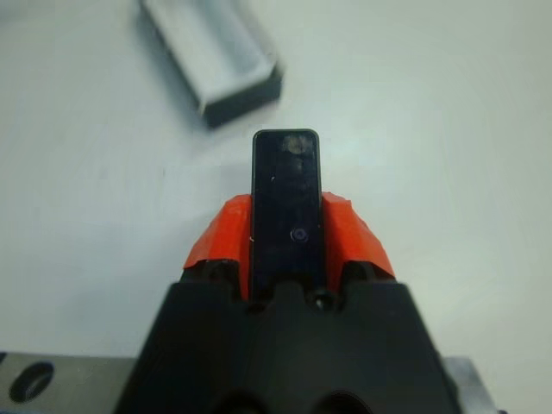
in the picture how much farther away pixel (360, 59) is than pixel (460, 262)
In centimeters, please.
2.4 cm
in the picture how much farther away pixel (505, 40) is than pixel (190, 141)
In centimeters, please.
2.8 cm
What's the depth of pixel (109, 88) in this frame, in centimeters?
15.6 cm
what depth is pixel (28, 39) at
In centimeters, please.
16.2 cm
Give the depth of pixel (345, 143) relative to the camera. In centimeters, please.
15.6 cm
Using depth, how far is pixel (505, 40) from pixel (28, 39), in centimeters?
33.2 cm
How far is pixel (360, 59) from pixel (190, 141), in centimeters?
12.3 cm
